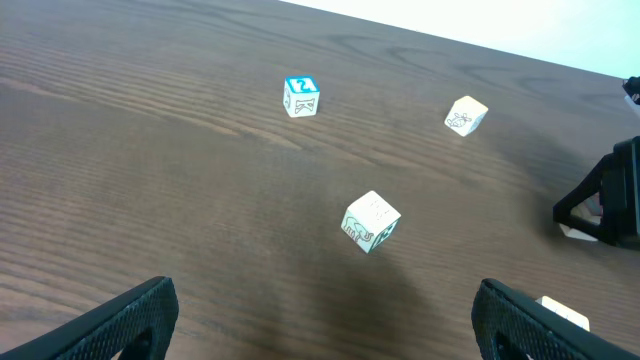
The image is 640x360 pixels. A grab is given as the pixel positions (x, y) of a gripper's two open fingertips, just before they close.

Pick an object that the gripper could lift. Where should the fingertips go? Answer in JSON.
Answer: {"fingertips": [[448, 103], [477, 143]]}

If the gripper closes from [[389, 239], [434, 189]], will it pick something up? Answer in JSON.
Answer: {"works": false, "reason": "finger_hits_object"}

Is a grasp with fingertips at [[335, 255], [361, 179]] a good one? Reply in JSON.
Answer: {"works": false, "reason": "slips"}

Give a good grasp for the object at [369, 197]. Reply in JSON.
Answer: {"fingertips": [[352, 193], [373, 270]]}

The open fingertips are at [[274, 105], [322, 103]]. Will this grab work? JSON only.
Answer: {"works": true}

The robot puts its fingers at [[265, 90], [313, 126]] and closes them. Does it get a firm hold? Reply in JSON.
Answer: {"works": true}

